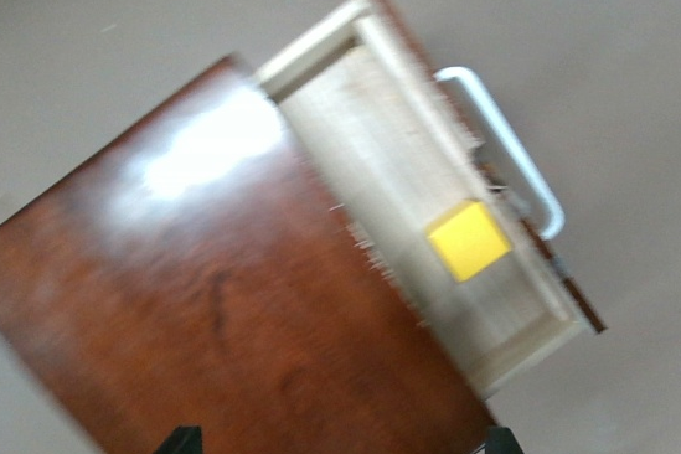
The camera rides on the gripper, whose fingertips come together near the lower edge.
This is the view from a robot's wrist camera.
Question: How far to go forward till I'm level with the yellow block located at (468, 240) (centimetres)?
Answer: 23.0

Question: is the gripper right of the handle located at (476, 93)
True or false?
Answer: False

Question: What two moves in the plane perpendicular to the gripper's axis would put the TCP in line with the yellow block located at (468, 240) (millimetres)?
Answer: right 85 and up 56

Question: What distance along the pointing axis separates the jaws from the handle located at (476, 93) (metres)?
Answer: 0.287

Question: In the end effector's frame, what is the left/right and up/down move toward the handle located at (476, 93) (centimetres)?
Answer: right 10.2 and up 18.6

